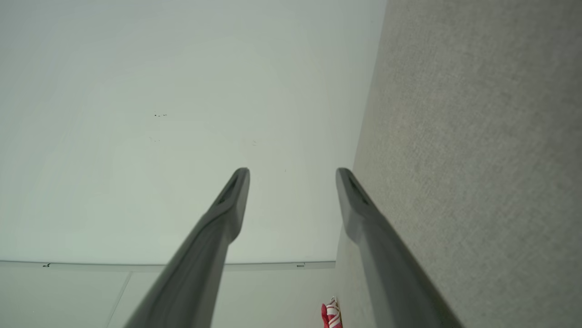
For this image, determine the depth of the garment at 331,314. (Unit: cm) Number only.
59.2

If I'm looking through this camera, how far away is the spot at pixel 367,139? (Unit: cm) Number only.
36.9

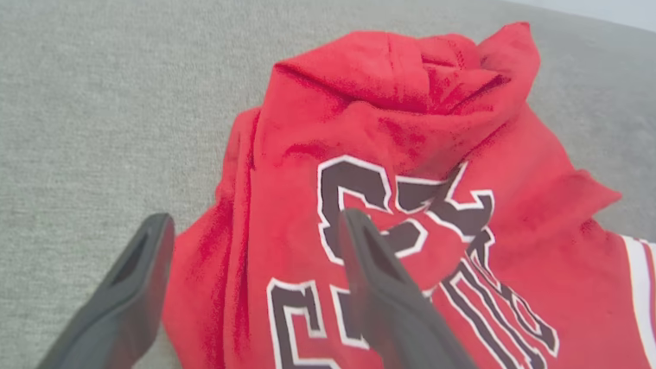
For this image, determine the depth of the spot at pixel 252,190. (Unit: cm) Number only.
19.1

If I'm looking through this camera, how far away is the spot at pixel 562,67? (Unit: cm) Number only.
40.4

